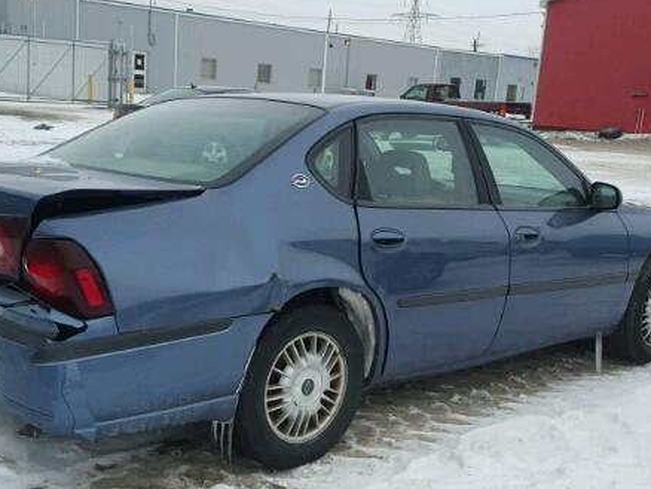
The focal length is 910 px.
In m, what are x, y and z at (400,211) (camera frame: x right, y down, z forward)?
(0.33, -0.14, 4.02)

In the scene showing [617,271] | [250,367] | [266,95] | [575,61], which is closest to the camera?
[250,367]

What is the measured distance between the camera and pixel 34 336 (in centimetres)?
300

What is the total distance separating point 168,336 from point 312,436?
905 mm

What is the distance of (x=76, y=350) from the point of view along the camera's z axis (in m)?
2.99

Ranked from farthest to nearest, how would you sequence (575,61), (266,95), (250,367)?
(575,61)
(266,95)
(250,367)

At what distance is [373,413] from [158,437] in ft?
3.57

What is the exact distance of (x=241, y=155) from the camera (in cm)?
373

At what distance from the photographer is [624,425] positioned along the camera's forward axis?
4.37 metres

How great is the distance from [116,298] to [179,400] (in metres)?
0.47

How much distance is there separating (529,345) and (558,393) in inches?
12.9

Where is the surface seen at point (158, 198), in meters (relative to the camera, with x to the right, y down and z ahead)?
(-0.60, -0.17, 3.27)

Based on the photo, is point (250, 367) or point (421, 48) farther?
point (421, 48)

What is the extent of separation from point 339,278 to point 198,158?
30.9 inches

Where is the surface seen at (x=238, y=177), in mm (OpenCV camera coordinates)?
(-338, -260, 3537)

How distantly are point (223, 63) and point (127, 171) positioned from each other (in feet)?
145

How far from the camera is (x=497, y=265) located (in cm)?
439

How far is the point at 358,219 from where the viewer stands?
382 cm

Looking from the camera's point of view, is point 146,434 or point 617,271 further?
point 617,271

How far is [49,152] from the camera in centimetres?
439

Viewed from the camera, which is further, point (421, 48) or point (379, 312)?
point (421, 48)

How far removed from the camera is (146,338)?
3.12 metres

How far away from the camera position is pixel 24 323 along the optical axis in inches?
119
